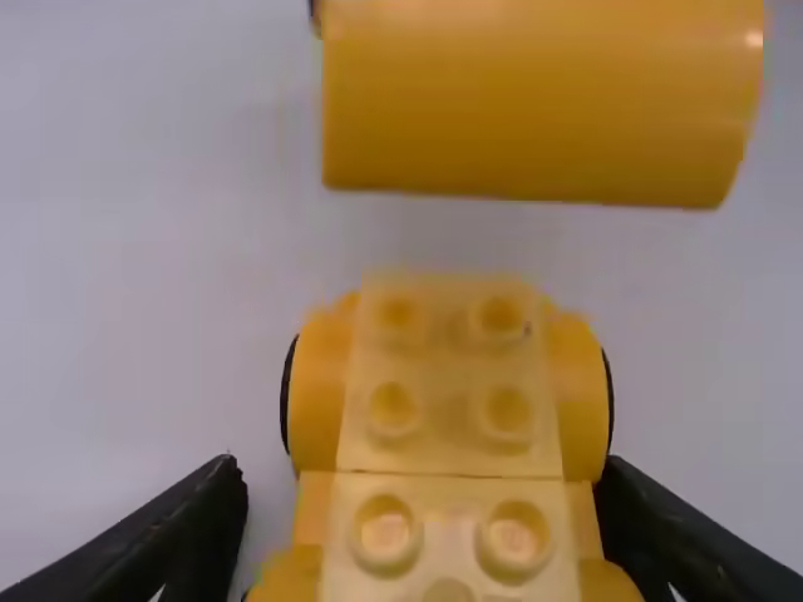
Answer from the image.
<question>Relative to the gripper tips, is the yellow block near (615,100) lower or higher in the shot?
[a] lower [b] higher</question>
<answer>b</answer>
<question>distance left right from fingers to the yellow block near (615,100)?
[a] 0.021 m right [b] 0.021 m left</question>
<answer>a</answer>
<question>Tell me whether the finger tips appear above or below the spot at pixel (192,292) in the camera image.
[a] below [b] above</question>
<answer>a</answer>
